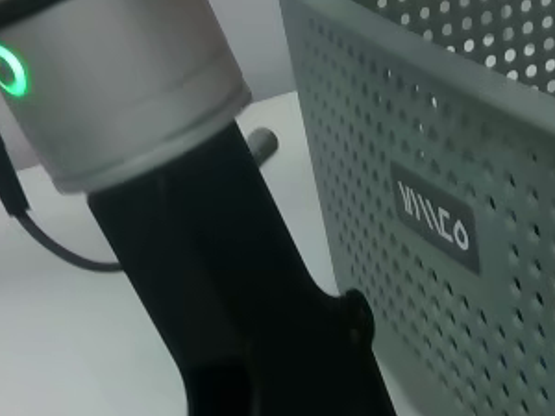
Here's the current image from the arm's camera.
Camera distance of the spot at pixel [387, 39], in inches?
12.4 in, roughly.
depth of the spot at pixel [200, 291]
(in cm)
Close to 27.6 cm.
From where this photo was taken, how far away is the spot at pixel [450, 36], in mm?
It's roughly 504 mm from the lens.
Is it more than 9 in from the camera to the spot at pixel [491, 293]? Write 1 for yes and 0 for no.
1
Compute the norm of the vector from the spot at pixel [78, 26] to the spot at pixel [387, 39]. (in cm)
I'd say 9.7 cm.
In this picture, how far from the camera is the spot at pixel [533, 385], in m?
It's 0.306 m away.
